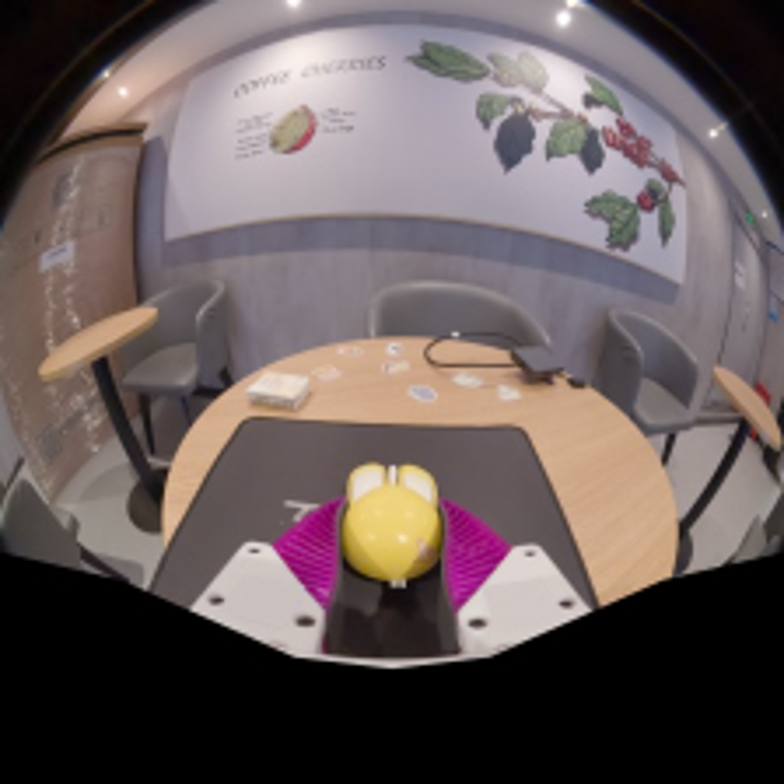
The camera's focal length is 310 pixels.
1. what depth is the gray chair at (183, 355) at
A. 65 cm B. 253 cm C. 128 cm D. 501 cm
C
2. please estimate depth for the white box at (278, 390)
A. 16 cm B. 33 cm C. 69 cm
B
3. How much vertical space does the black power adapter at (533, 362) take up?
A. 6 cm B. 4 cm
B
